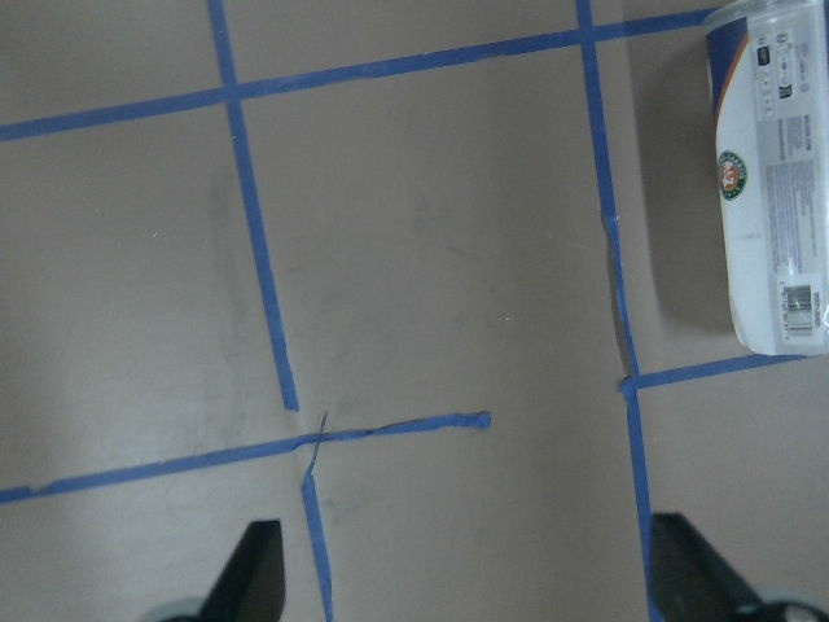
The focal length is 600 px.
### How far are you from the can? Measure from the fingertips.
approximately 33.6 cm

